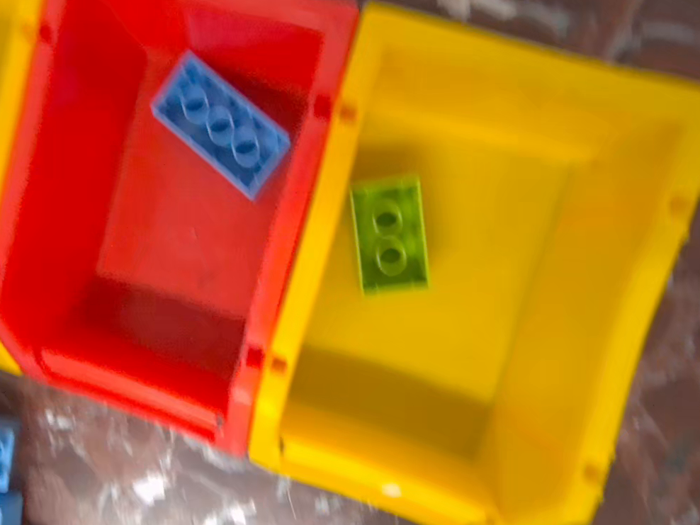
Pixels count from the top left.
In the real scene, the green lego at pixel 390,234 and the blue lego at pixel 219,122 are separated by 10 centimeters, point to point.
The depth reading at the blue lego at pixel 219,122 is 23 centimeters.
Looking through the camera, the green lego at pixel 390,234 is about 23 centimeters away.
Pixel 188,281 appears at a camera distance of 25 centimeters.
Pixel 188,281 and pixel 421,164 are 13 centimeters apart.
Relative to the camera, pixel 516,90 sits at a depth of 19 centimeters.
